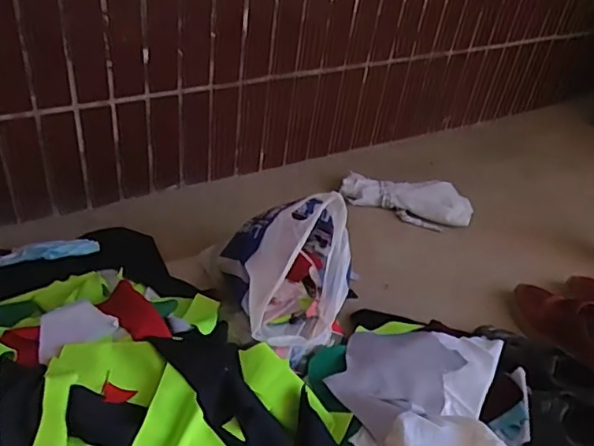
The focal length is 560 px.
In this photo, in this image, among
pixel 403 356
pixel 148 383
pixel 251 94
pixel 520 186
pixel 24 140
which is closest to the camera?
pixel 148 383

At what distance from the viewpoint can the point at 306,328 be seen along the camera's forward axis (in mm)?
891

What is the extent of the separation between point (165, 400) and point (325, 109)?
0.847m

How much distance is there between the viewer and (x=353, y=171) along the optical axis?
132.6 centimetres

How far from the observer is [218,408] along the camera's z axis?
2.263ft

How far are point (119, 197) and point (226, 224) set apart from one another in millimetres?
236

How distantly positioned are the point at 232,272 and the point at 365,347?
251 mm

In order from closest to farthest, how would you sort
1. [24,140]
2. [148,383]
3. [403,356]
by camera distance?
[148,383]
[403,356]
[24,140]

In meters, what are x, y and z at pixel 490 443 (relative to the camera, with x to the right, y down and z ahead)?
(0.251, 0.286, 0.732)

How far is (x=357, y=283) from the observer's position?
1109 mm

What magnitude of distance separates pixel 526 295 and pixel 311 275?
1.427 feet

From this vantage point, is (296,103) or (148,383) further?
(296,103)

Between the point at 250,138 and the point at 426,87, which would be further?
the point at 426,87

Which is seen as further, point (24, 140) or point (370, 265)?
point (370, 265)

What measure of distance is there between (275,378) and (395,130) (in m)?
0.866

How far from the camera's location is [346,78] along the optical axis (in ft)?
4.257

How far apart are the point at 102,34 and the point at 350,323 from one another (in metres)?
0.670

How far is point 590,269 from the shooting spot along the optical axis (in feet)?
3.981

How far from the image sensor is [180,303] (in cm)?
89.7

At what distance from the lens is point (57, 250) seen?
1.032 meters

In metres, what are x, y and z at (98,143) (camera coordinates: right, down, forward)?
(-0.388, -0.156, 1.101)

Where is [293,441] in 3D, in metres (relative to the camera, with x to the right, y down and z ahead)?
(-0.005, 0.312, 0.805)

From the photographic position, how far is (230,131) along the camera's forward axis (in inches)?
48.77
